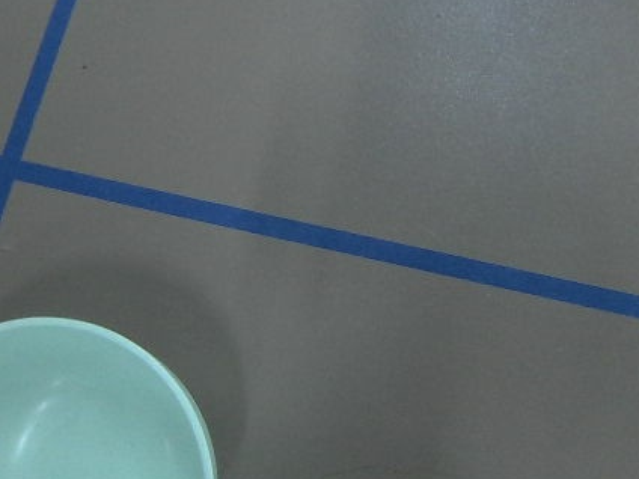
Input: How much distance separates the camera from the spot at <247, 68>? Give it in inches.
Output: 13.4 inches
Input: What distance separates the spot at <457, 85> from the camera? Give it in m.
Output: 0.329 meters
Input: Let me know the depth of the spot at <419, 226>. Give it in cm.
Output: 32.3 centimeters
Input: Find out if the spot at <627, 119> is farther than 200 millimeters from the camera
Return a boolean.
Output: True
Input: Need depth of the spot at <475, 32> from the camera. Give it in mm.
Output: 331 millimeters
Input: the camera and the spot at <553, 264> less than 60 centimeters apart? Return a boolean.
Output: True
